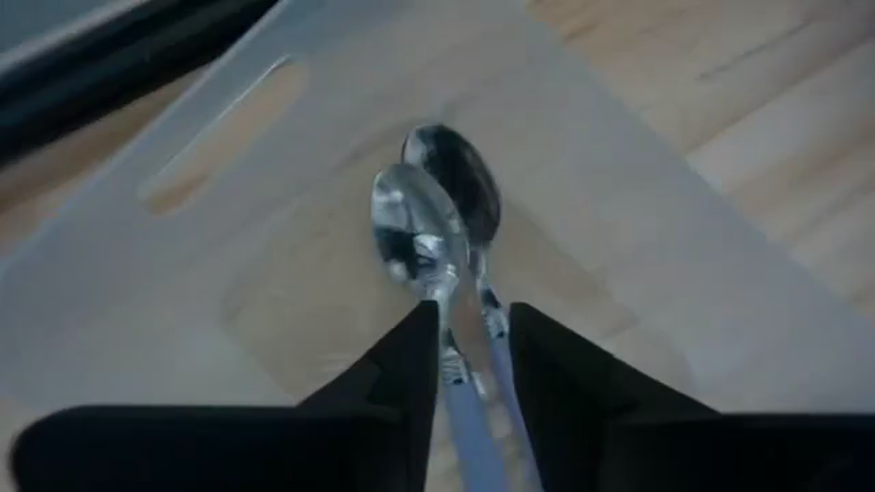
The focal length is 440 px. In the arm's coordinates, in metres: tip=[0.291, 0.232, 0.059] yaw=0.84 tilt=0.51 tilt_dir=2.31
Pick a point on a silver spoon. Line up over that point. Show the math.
Silver spoon: at (416, 239)
Where the gripper would land: (462, 326)
Error right in the picture: about -0.017 m
Error up in the picture: about 0.026 m
Picture right, in the arm's axes = (cos(yaw), sin(yaw)) = (cos(0.84), sin(0.84)) = (0.667, 0.745)
Picture up, in the arm's axes = (-sin(yaw), cos(yaw)) = (-0.745, 0.667)
Move = error right * picture right + error up * picture up = -0.017 * (0.667, 0.745) + 0.026 * (-0.745, 0.667) = (-0.031, 0.005) m
New position = tip + move = (0.291, 0.232) + (-0.031, 0.005) = (0.260, 0.237) m
Distance to move = sqrt((-0.031)^2 + 0.005^2) = 0.031 m
Already lined up (within 0.02 m)? 0.031 >= 0.02, so no
